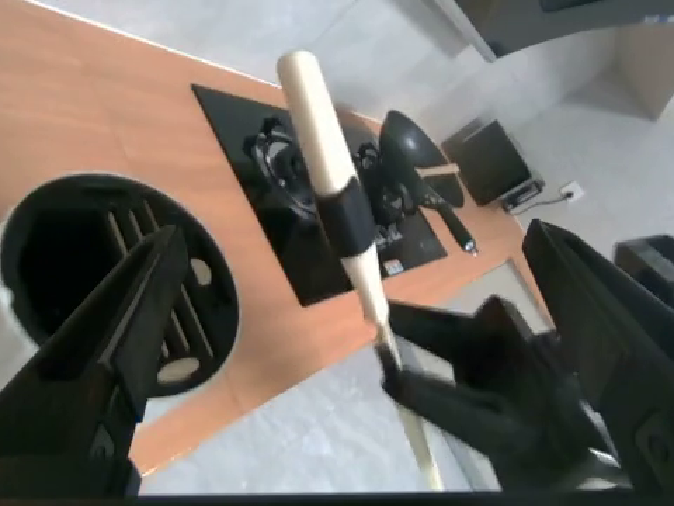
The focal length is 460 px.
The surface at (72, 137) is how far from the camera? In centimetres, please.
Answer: The range from the camera to the surface at (72, 137) is 52.1cm.
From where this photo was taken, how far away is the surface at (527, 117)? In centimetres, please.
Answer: Looking through the camera, the surface at (527, 117) is about 219.8cm away.
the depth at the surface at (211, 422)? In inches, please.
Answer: Relative to the camera, the surface at (211, 422) sits at a depth of 18.6in.
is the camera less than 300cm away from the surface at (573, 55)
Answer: Yep
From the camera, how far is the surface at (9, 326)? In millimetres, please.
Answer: The distance from the camera to the surface at (9, 326) is 206mm.
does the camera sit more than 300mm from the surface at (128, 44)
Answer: Yep
